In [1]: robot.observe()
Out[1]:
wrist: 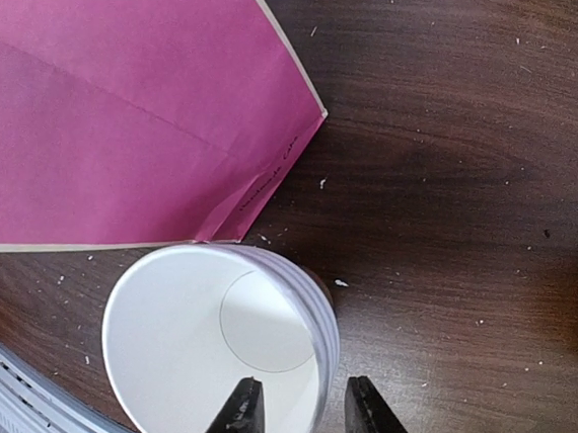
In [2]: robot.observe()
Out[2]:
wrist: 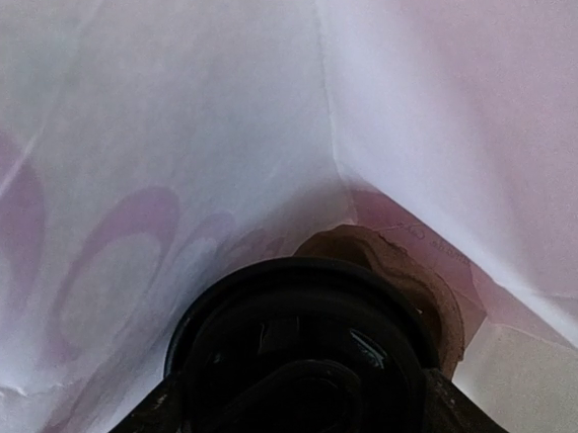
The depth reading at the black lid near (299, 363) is 8.2 centimeters.
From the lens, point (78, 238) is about 8.4 centimeters away.
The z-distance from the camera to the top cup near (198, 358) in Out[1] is 16.4 centimeters.
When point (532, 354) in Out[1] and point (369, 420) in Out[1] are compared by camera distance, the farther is point (532, 354) in Out[1].
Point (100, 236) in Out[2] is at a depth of 8.9 centimeters.
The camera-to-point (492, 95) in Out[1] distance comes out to 20.8 centimeters.
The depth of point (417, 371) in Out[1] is 20.7 centimeters.
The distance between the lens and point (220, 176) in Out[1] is 15.5 centimeters.
